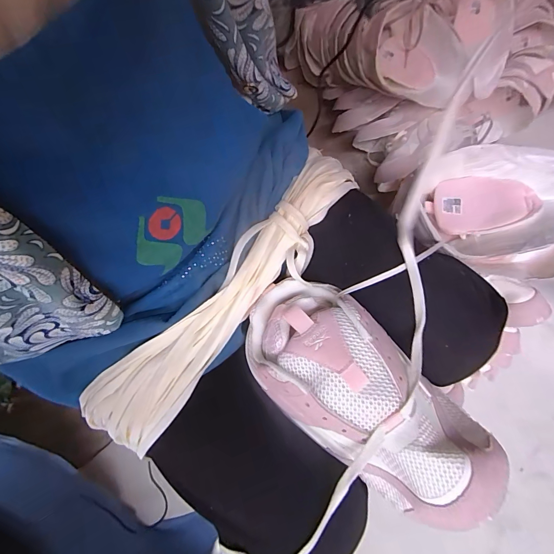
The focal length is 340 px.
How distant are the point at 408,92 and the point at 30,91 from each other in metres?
0.683

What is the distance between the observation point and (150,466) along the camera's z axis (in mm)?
641

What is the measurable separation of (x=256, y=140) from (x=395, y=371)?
22.5 centimetres

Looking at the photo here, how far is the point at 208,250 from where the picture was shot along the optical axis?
30.6cm

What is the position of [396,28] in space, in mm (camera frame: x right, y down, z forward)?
(240, -498, 676)

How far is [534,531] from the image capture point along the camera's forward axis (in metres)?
0.628

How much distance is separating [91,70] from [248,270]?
18.6 cm

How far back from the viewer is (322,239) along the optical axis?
1.101ft

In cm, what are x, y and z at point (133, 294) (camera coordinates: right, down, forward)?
(-12.3, 1.5, 29.0)

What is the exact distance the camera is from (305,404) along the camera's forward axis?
266 millimetres

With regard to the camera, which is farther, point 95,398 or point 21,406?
point 21,406

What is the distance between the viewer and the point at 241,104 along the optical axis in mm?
268

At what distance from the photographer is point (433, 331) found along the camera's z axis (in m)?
0.290

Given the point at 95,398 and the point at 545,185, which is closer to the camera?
the point at 95,398

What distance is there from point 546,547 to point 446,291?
2.197ft

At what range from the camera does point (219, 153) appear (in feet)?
0.883

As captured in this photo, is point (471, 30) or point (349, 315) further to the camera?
point (471, 30)

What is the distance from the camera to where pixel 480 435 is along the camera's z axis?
26.2cm

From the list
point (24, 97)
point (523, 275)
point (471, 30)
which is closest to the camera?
point (24, 97)

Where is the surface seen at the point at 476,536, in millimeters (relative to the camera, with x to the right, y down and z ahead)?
(368, 480, 625)

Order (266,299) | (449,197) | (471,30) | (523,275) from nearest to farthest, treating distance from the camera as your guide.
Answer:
(266,299) → (523,275) → (449,197) → (471,30)

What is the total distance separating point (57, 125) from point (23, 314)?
0.131m

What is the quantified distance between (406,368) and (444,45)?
0.670m
